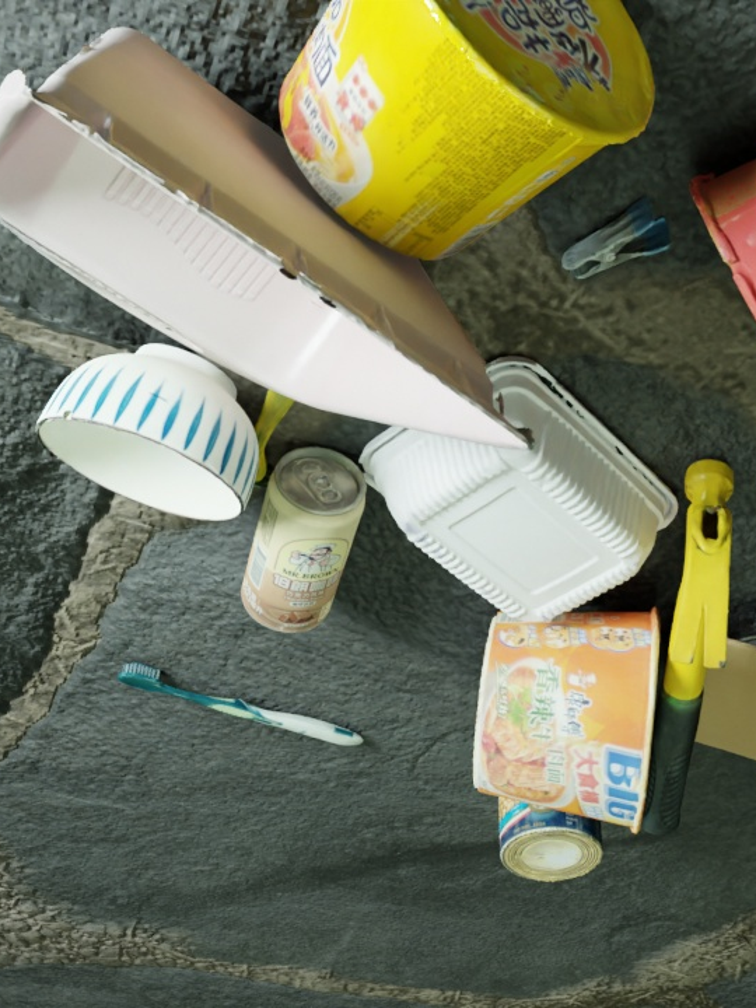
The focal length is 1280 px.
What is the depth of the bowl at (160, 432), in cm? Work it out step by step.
Edge pixels: (37, 432), (254, 432)
True size ≈ 11.9 cm
Size in pixels = 254 - 37 = 217 px
Depth = focal length · true size / size in pixels = 1280 · 11.9 / 217 = 70.2 cm
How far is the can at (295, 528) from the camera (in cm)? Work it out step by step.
Edge pixels: (332, 449), (271, 628)
True size ≈ 11.7 cm
Size in pixels = √((332 - 271)² + (628 - 449)²) = 189 px
Depth = focal length · true size / size in pixels = 1280 · 11.7 / 189 = 79.2 cm
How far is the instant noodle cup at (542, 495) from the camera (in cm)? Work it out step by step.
Edge pixels: (394, 427), (581, 606)
True size ≈ 15.7 cm
Size in pixels = √((581 - 394)² + (606 - 427)²) = 259 px
Depth = focal length · true size / size in pixels = 1280 · 15.7 / 259 = 77.6 cm
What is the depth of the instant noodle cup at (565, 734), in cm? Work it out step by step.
Edge pixels: (630, 613), (632, 832)
True size ≈ 14.7 cm
Size in pixels = √((632 - 630)² + (832 - 613)²) = 219 px
Depth = focal length · true size / size in pixels = 1280 · 14.7 / 219 = 85.9 cm
